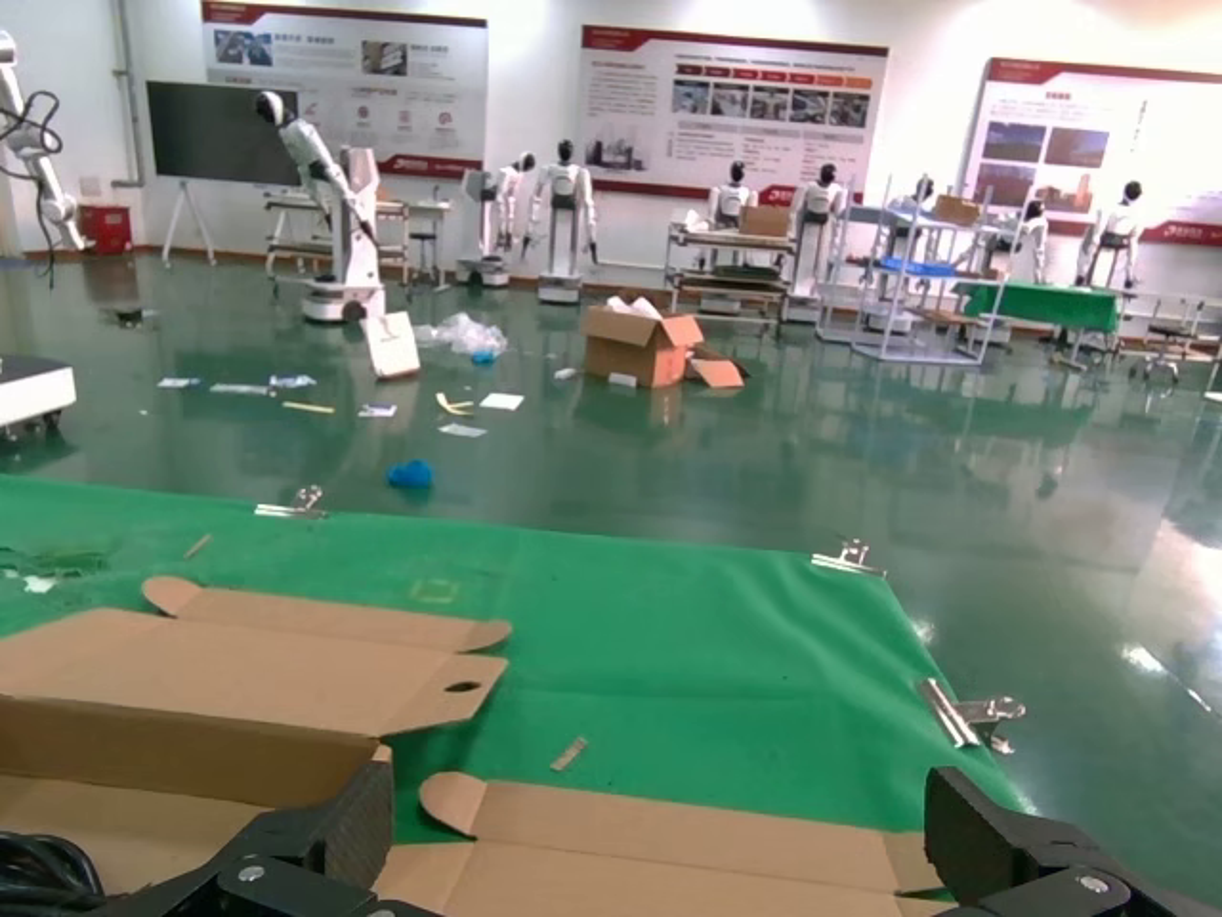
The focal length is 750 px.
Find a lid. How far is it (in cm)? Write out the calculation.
Location: (184, 600)
Edge pixels: (144, 594), (500, 641)
Size in the image = √((500 - 144)² + (641 - 594)²) = 359 px
True size ≈ 29.8 cm
Distance = focal length · true size / size in the image = 750 · 29.8 / 359 = 62.3 cm
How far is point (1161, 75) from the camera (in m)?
5.461
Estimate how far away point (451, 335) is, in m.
4.816
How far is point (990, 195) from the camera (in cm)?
588.6
